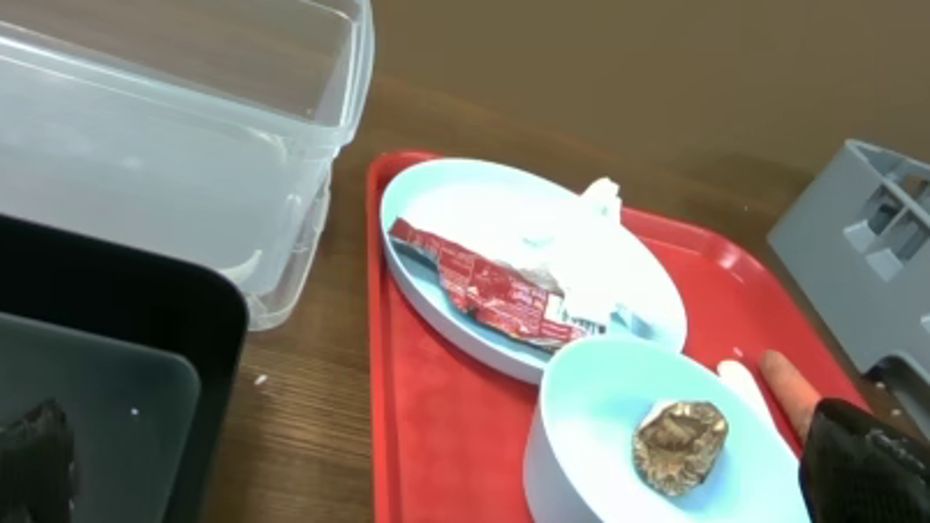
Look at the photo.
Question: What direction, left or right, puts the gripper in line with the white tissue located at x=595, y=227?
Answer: right

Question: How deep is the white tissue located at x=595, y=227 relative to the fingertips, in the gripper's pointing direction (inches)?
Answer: roughly 13.6 in

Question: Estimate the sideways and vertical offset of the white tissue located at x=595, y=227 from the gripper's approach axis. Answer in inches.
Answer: right by 3.8 in, then down by 6.7 in

